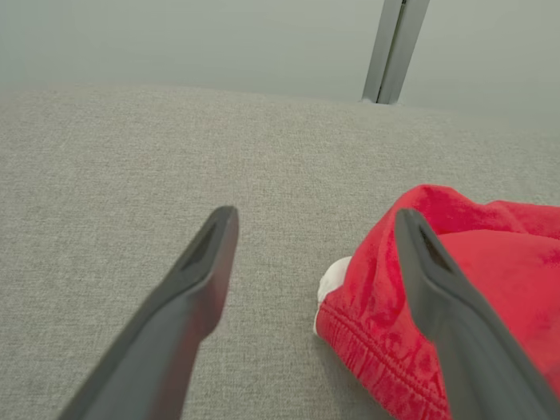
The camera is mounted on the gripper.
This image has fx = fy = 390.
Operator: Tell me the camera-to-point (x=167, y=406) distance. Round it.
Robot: about 7 cm
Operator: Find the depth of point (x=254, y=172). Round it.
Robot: about 31 cm
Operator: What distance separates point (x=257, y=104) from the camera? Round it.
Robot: about 42 cm
